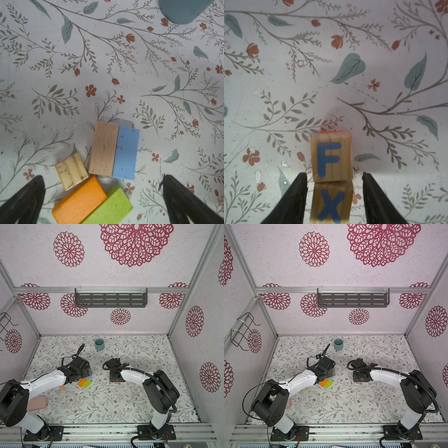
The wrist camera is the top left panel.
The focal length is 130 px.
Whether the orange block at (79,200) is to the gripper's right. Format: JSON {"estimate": false}
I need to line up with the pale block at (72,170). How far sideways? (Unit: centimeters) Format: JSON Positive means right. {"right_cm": -3.7}
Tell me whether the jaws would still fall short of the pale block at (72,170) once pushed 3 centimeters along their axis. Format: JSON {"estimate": true}
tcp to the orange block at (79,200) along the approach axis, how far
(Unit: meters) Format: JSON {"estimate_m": 0.025}
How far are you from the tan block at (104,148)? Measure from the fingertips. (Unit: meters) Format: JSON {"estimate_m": 0.064}
